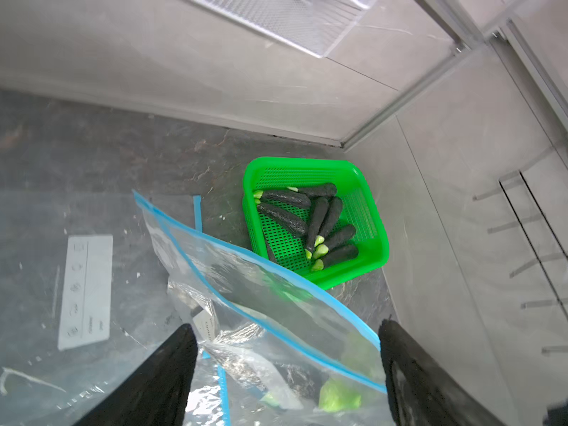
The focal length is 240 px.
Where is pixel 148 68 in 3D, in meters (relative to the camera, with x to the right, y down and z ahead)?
(-0.252, -0.253, 0.440)

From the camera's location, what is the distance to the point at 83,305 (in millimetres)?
341

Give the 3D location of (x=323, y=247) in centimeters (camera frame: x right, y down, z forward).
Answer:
(9.7, 7.7, 57.6)

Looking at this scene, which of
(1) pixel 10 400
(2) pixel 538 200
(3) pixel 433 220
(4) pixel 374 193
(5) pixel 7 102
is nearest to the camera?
(1) pixel 10 400

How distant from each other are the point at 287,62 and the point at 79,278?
0.514m

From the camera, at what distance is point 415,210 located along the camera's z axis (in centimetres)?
70.8

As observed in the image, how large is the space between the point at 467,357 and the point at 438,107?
0.629 metres

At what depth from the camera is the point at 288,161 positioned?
0.511 m

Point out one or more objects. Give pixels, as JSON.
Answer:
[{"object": "green basket", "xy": [317, 162]}]

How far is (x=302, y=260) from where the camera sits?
563 mm

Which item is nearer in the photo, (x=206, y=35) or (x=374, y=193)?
(x=206, y=35)

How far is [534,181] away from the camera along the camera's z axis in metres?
0.496

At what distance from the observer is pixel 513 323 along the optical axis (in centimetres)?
54.4

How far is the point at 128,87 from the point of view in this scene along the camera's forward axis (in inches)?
18.34

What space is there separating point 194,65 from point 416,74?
572 millimetres

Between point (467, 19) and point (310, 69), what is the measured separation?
0.341 meters

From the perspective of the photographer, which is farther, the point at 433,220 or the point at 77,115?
the point at 433,220

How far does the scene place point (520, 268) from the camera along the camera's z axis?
1.722 feet
